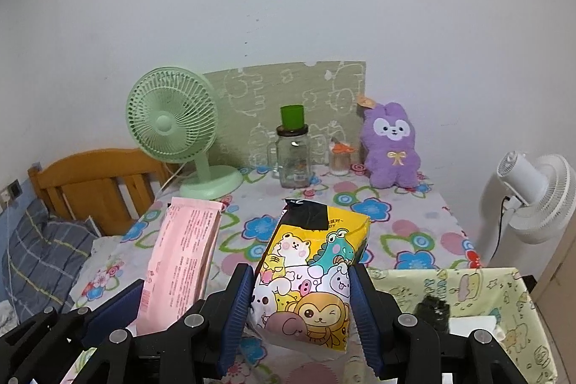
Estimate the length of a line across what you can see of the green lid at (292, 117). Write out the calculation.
Physical span ≈ 5.6 cm
Endpoints: (291, 104), (294, 130)
Apparent span = √((294 − 291)² + (130 − 104)²) = 26 px
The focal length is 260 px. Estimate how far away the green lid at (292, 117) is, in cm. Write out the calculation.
Distance from the camera = focal length × physical span / apparent span = 260 × 5.6 / 26 = 56.0 cm
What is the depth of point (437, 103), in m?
0.606
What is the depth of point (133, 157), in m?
0.704
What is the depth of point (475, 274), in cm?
22.7
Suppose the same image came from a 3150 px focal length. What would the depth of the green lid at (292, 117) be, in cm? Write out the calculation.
Distance from the camera = focal length × physical span / apparent span = 3150 × 5.6 / 26 = 678.5 cm
